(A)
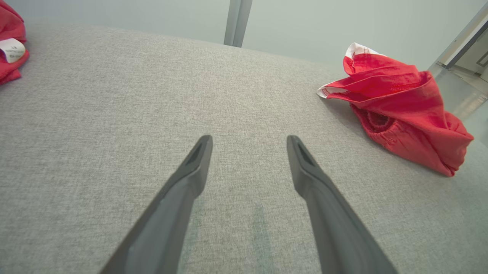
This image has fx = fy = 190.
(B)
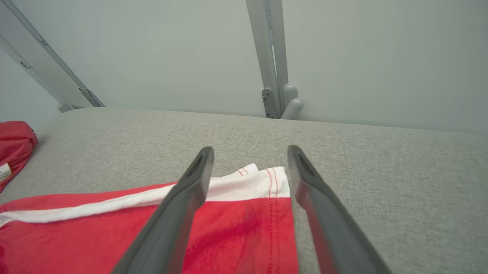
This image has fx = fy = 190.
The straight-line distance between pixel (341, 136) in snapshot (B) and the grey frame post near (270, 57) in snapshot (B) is 330 millimeters.
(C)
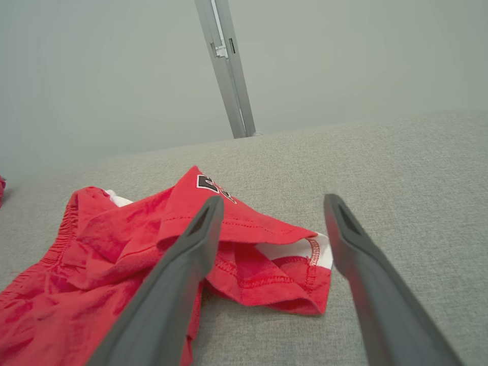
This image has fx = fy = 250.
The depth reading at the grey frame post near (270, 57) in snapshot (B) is 477 millimeters.
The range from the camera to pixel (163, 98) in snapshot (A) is 198 millimeters.
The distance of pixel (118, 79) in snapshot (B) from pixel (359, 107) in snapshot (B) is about 904 millimeters.
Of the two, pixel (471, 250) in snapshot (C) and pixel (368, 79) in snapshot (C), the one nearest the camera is pixel (471, 250) in snapshot (C).
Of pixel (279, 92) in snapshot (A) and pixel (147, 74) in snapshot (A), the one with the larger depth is pixel (279, 92) in snapshot (A).
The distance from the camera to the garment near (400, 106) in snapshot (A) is 211 millimeters.
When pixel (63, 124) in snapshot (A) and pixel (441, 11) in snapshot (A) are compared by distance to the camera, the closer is pixel (63, 124) in snapshot (A).
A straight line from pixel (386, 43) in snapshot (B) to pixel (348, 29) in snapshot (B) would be 80 millimeters long.
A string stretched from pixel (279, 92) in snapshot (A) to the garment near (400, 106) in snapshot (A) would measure 145 millimeters.
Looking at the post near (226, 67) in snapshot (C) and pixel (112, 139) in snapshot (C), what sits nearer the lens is the post near (226, 67) in snapshot (C).
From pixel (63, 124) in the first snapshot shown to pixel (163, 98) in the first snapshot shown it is 86 millimeters.
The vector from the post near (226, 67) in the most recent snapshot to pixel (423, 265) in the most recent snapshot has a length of 645 millimeters.
